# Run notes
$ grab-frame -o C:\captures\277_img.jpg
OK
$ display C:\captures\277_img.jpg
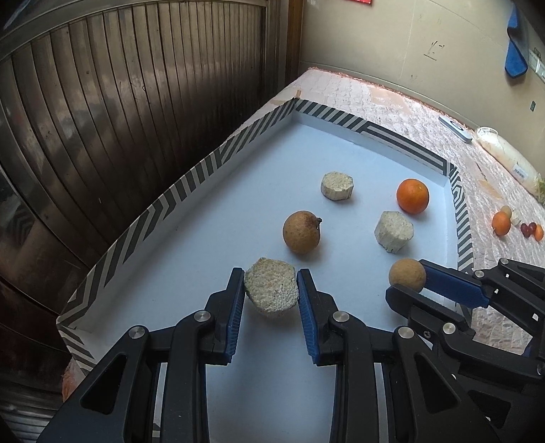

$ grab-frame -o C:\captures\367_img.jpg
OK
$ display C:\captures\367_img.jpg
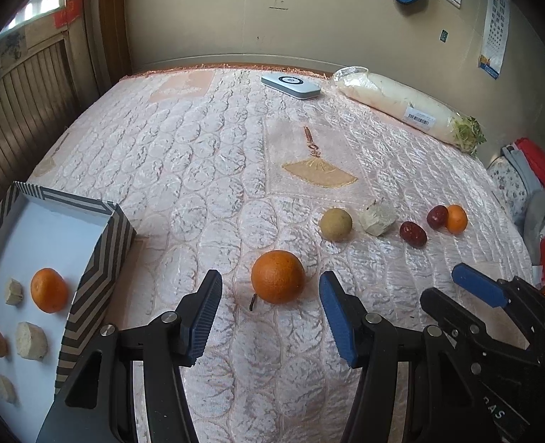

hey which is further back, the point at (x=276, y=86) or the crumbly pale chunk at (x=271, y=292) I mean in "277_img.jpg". the point at (x=276, y=86)
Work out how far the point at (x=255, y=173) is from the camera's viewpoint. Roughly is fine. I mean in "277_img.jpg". 0.20 metres
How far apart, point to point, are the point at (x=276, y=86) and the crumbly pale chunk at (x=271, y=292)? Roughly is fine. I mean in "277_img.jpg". 0.74 metres
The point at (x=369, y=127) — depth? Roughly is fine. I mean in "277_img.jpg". 0.22 metres
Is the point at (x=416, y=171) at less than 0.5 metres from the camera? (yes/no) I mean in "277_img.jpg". yes
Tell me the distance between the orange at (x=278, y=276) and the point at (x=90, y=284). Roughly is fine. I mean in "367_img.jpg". 0.11 metres
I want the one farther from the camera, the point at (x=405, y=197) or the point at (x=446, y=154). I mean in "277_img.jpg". the point at (x=446, y=154)
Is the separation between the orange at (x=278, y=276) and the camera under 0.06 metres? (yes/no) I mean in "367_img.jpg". no
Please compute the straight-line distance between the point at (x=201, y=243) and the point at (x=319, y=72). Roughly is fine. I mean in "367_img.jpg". 0.46 metres
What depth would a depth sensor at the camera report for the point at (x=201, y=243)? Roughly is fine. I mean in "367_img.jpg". 0.15 metres
